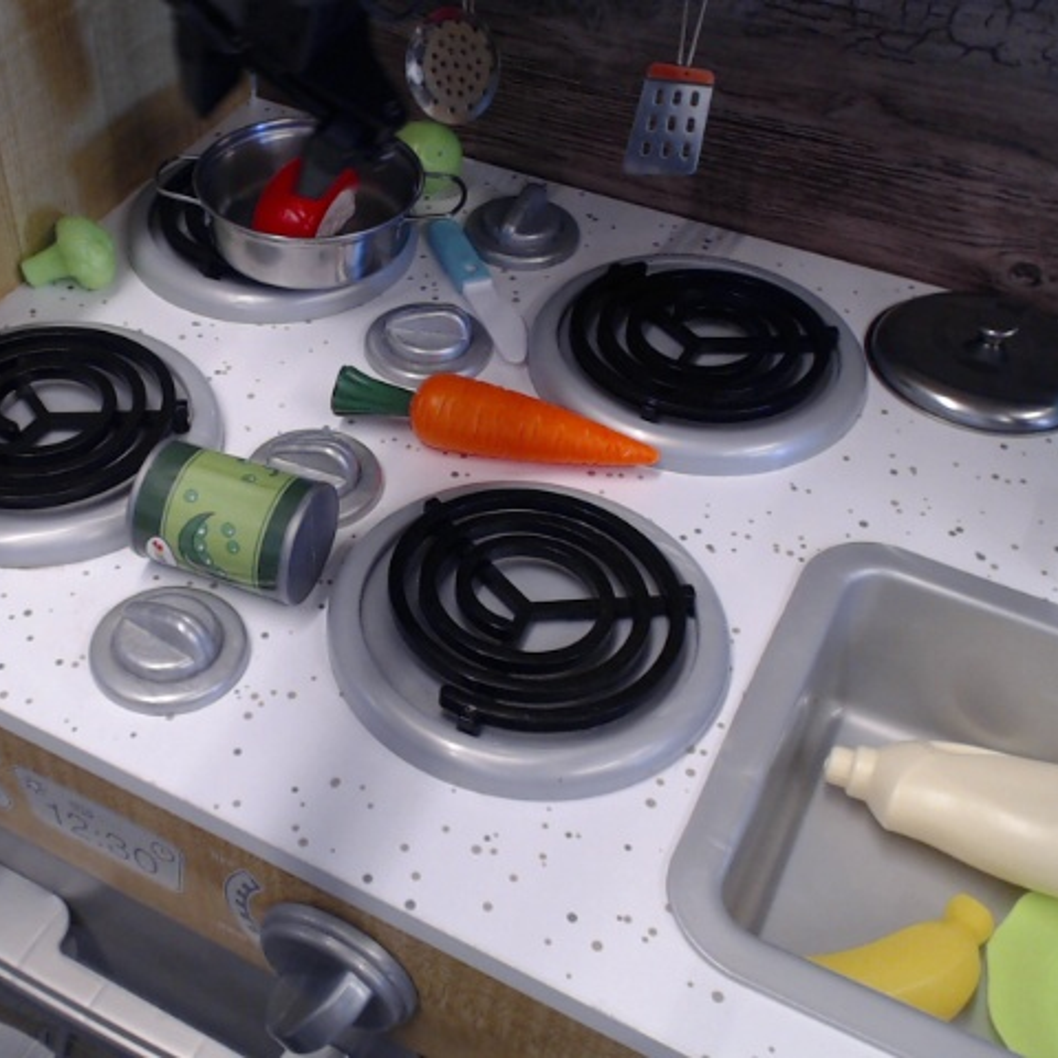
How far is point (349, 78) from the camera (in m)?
0.47
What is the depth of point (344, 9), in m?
0.46
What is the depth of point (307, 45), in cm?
45.6
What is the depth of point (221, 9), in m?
0.47
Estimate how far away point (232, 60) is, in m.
0.52
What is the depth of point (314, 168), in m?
0.51
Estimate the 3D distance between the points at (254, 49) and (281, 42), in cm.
3.0
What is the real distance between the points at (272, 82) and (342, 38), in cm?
3.4
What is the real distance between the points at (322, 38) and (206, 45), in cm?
5.1
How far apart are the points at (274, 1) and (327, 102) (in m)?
0.05
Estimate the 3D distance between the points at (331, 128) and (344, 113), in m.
0.007
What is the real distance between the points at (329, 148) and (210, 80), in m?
0.06
